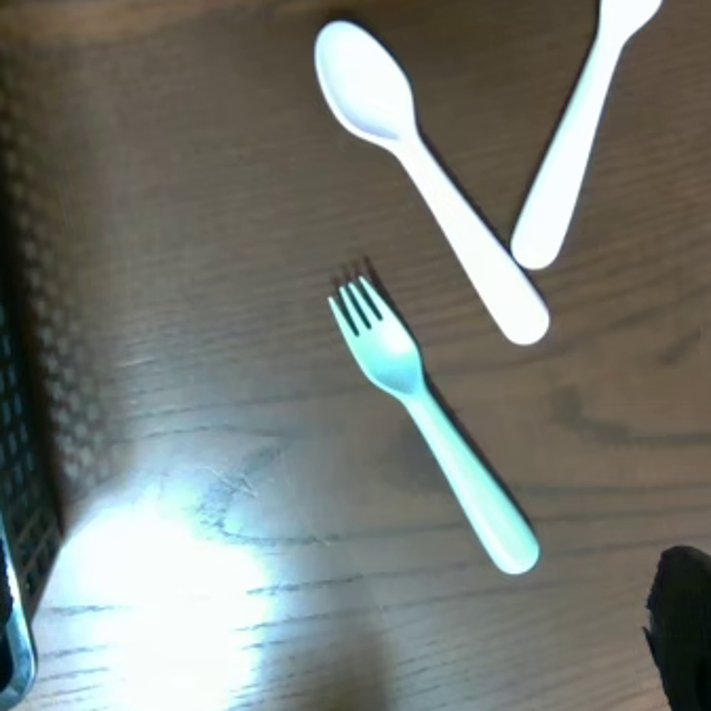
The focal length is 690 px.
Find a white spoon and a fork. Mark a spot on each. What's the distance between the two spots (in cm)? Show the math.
White spoon: at (363, 83), depth ≈ 28.2 cm
Fork: at (382, 347), depth ≈ 30.0 cm
Gap across the image ≈ 10.9 cm
Depth gap = 30.0 - 28.2 = 1.8 cm
Distance = √(gap across the image² + depth gap²) = √(10.9² + 1.8²) = 11.0 cm
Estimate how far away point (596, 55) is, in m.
0.29
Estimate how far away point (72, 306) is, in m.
0.29
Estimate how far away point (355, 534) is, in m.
0.32
